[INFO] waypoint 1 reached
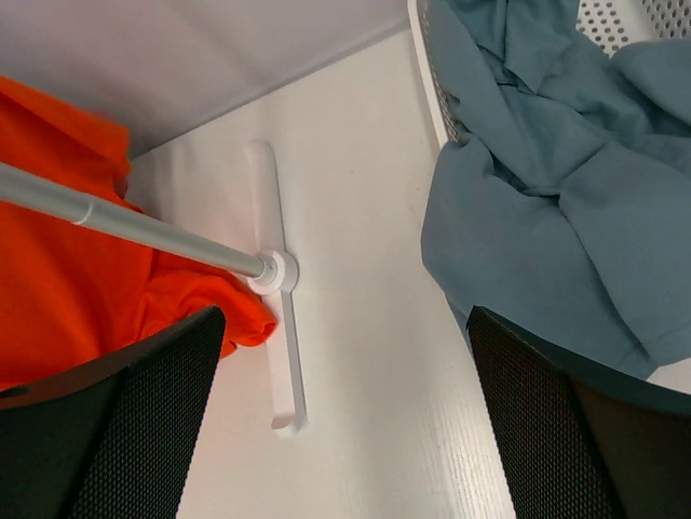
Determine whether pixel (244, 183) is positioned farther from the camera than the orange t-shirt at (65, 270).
yes
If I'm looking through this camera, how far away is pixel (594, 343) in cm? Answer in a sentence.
Relative to the camera, pixel (594, 343) sits at a depth of 35.1 cm.
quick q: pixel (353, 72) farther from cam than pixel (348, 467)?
yes
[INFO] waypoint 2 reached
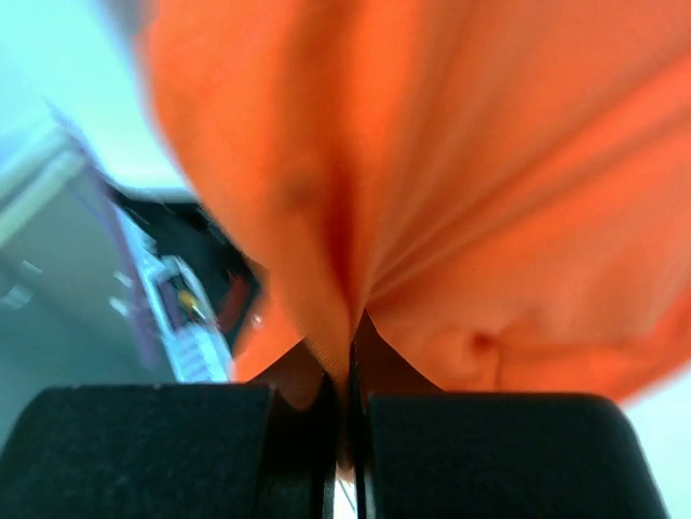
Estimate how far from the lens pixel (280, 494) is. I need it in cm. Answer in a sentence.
From the lens, pixel (280, 494) is about 4.7 cm away.
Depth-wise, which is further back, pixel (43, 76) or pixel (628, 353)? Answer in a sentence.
Of the pair pixel (43, 76) and pixel (628, 353), the one farther out is pixel (628, 353).
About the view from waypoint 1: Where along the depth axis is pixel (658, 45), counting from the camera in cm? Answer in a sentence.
Seen from the camera, pixel (658, 45) lies at a depth of 35.8 cm.
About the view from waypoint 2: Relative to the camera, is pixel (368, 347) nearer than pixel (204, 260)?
yes
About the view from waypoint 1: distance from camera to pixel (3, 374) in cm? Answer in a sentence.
The depth at pixel (3, 374) is 45.3 cm.
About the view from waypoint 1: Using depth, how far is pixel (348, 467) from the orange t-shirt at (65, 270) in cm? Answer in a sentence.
A string stretched from pixel (348, 467) to the orange t-shirt at (65, 270) would measure 40.0 cm.
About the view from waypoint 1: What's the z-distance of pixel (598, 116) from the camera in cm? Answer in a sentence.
Pixel (598, 116) appears at a camera distance of 39.7 cm.
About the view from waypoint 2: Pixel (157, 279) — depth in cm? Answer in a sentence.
The camera is separated from pixel (157, 279) by 38.4 cm.
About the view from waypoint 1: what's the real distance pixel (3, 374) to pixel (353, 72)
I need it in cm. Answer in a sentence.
The distance of pixel (3, 374) from pixel (353, 72) is about 54.5 cm.
